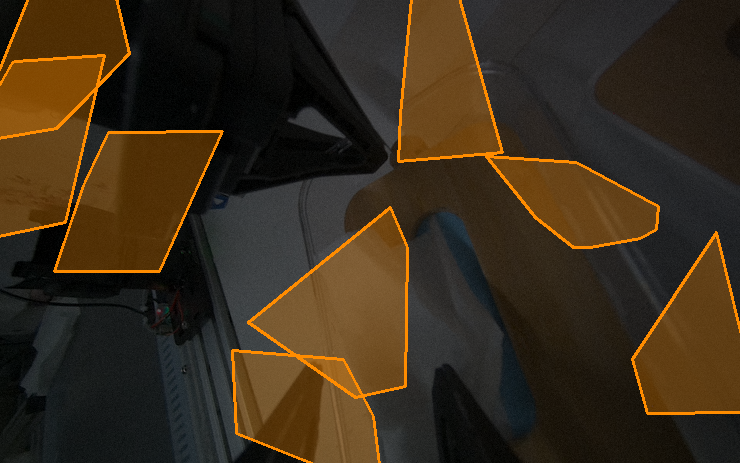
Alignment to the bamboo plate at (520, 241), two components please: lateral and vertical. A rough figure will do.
7 centimeters to the right, 3 centimeters up
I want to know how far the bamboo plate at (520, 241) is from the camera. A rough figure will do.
12 centimeters
